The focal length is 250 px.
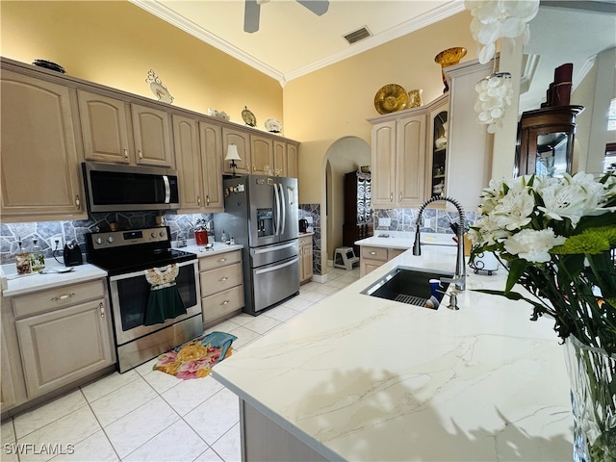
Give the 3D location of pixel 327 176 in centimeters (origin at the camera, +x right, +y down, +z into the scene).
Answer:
(42, -117, 537)

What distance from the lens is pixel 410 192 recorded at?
304cm

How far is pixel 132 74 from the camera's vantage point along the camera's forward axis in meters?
2.70

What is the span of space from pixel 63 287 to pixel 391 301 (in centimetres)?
220

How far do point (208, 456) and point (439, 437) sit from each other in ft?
4.88

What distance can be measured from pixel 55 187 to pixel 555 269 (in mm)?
2845

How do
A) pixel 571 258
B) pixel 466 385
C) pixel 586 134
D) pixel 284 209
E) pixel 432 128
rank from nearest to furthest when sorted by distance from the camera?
1. pixel 571 258
2. pixel 466 385
3. pixel 586 134
4. pixel 432 128
5. pixel 284 209

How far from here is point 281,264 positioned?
11.2ft

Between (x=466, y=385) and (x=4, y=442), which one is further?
(x=4, y=442)

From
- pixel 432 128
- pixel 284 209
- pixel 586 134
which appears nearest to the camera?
pixel 586 134

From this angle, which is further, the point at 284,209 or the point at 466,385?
the point at 284,209

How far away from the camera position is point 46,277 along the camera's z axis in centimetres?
180

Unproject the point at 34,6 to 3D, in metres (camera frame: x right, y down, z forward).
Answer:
(-2.30, -1.89, 2.10)

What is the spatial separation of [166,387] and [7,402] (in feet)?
2.97

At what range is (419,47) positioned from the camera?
313 cm

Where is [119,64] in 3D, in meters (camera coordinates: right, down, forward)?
(-1.96, -1.73, 2.61)

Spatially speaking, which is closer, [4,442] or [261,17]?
[4,442]

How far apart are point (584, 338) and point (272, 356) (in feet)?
2.47

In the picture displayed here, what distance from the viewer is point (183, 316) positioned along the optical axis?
8.21 feet

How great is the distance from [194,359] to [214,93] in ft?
10.8

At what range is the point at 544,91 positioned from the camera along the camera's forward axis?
172 centimetres

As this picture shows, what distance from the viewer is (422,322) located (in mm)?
1019

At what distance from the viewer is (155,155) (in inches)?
99.6
